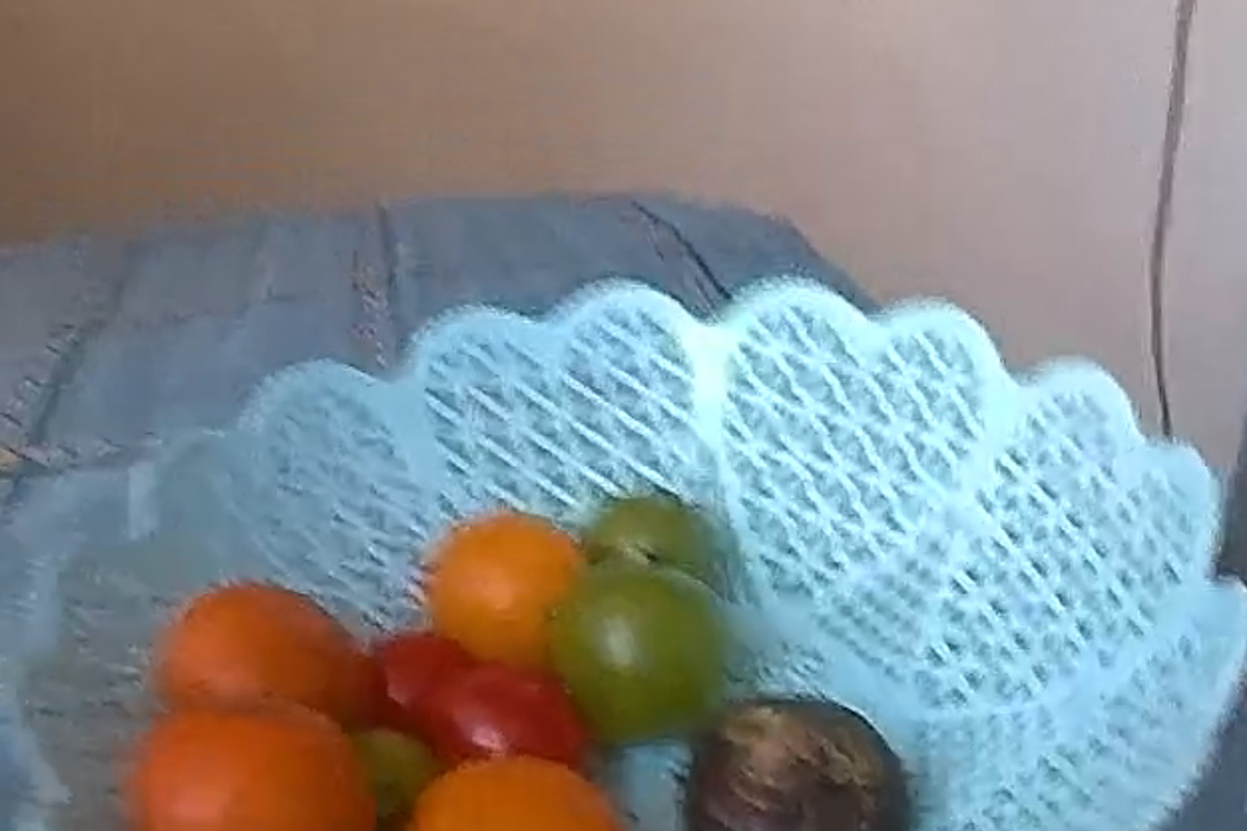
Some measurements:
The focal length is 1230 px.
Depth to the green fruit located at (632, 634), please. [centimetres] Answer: around 23 centimetres
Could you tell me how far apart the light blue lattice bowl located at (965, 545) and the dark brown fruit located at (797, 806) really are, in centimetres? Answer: around 9 centimetres
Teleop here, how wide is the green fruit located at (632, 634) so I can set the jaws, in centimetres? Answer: around 3 centimetres
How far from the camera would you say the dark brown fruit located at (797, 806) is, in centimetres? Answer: around 19 centimetres
